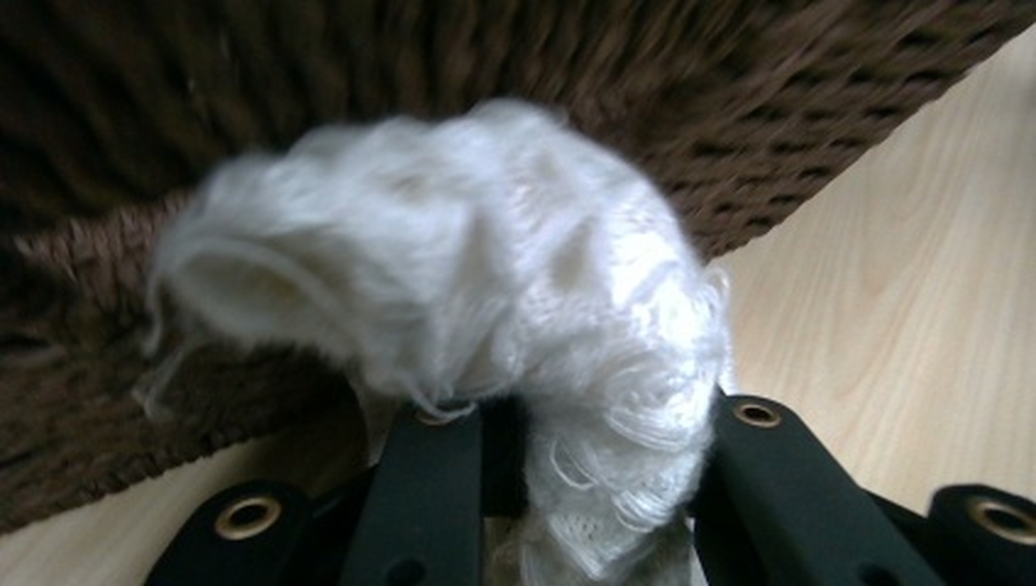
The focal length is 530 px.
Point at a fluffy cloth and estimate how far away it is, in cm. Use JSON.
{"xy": [458, 250], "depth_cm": 5.9}
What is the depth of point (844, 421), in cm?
15.8
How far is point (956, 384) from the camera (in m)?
0.170
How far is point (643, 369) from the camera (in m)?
0.063
